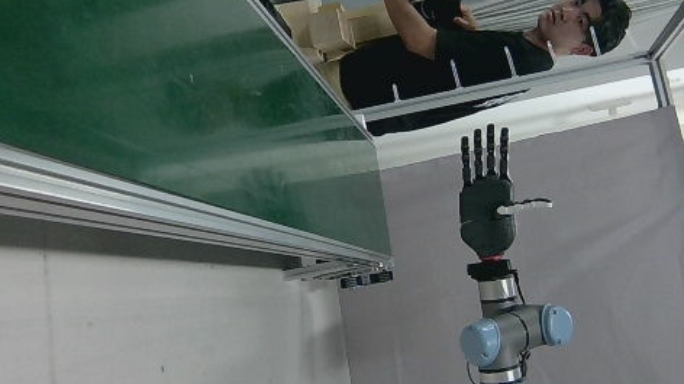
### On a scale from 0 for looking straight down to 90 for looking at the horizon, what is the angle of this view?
79°

